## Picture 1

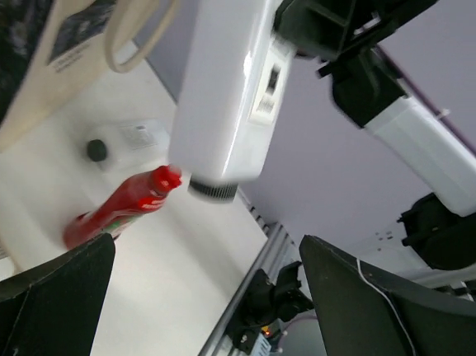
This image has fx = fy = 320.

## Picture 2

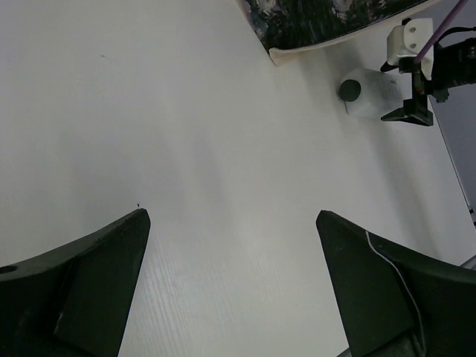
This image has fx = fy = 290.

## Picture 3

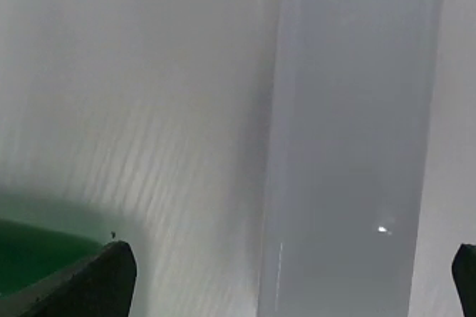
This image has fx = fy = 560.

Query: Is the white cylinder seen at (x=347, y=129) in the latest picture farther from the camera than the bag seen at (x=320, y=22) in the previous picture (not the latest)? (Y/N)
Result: N
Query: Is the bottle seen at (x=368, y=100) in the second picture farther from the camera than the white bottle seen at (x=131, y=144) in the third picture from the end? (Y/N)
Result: N
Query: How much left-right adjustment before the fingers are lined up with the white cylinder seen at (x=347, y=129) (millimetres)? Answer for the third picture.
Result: right 13 millimeters
